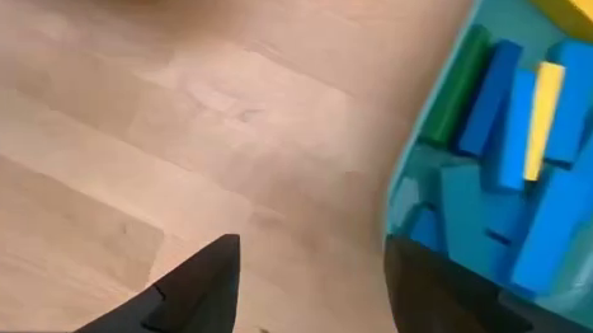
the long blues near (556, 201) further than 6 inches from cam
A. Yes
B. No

A.

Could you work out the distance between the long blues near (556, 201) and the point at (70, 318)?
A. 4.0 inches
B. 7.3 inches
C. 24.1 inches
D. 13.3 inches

D.

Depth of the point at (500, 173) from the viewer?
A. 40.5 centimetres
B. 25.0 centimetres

B.

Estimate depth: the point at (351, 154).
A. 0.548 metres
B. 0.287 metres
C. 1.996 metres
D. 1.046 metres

B.

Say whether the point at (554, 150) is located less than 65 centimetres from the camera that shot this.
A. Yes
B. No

A.

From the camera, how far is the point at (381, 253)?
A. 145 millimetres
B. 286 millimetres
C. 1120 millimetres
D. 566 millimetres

B.

